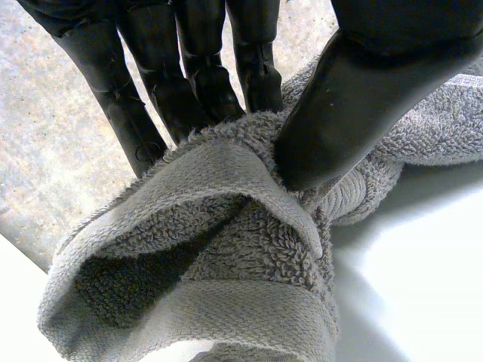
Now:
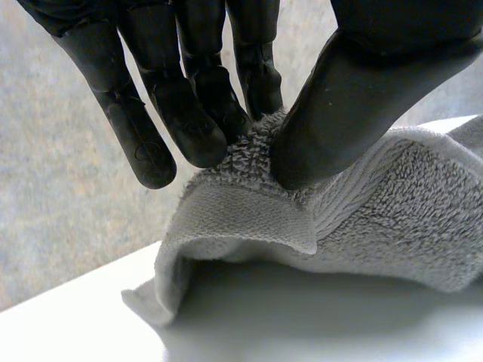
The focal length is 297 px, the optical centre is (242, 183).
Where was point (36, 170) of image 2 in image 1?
[64, 124]
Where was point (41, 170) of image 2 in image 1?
[69, 123]
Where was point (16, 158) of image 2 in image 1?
[43, 117]
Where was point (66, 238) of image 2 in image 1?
[111, 179]
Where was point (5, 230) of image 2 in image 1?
[59, 182]
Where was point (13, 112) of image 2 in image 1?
[23, 73]
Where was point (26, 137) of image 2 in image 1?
[44, 94]
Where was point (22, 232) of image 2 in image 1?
[73, 181]
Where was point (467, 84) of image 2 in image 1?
out of view
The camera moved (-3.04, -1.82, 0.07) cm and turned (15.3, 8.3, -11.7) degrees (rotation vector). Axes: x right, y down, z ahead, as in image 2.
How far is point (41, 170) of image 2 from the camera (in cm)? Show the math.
Same point in image 1: (69, 123)
Lens distortion: small
Corrected for the turn = (69, 123) rotated by (-15.3, -8.3, 11.7) degrees = (23, 160)
Shift in x = 23 - 41 = -18 px
Pixels from centre = 23 - 242 = -219 px
Depth = (focal length * move right - pixels from centre * move ahead) / shift = (297 * (-3.04) - (-219) * 0.07) / (-18) = (-902.88 - (-15.33)) / (-18) = -887.55 / (-18) = 49.3 cm
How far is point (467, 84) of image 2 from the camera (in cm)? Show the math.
Same point in image 1: out of view, so can't triangulate
Depth: about 101.8 cm
